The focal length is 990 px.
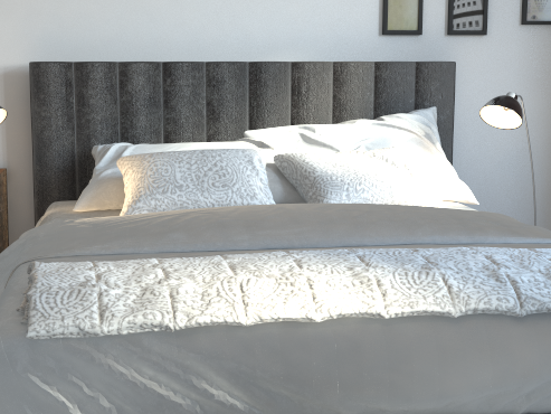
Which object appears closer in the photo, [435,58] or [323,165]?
[323,165]

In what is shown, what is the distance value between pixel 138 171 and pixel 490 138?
66.5 inches

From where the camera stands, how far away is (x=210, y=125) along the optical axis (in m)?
3.88

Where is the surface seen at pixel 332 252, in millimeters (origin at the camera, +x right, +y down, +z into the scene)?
(128, 102, 2240)

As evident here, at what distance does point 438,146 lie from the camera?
12.6 ft

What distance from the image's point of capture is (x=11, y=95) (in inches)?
154

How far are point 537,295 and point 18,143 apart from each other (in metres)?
2.49

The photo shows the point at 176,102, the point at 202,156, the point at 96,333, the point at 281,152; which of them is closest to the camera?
the point at 96,333

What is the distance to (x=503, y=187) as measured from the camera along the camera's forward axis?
4.29m

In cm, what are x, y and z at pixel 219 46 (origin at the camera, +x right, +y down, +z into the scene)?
(-23, -65, 401)

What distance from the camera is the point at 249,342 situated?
6.32ft

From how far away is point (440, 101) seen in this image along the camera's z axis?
4.02 meters

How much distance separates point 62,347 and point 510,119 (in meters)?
2.29

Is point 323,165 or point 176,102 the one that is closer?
point 323,165

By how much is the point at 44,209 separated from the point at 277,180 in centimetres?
98

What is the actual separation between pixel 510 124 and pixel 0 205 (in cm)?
199

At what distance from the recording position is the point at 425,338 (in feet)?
6.49

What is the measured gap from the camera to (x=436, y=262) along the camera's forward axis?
2.15 metres

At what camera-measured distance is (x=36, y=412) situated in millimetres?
1871

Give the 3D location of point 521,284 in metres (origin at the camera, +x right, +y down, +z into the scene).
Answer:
(0.51, 0.16, 2.07)

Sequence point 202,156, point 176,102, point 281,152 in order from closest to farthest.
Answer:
point 202,156
point 281,152
point 176,102

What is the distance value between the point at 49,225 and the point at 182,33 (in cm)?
124

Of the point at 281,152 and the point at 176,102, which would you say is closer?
the point at 281,152
